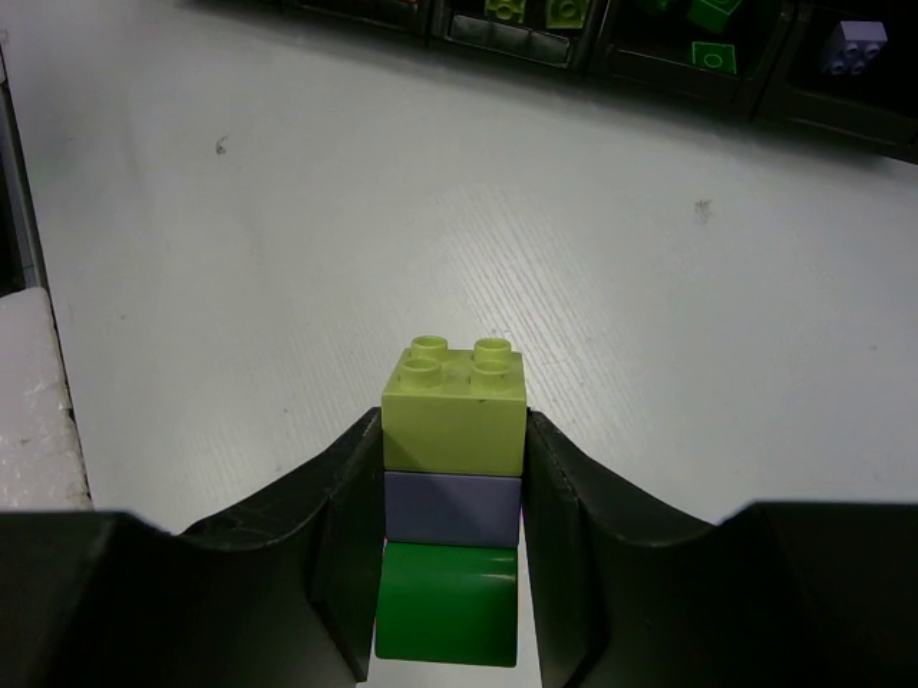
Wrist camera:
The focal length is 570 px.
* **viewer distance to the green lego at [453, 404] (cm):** 12.2
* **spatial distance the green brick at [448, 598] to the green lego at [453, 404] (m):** 0.043
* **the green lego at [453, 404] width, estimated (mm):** 31
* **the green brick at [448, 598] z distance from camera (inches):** 4.9
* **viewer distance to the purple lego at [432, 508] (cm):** 13.0
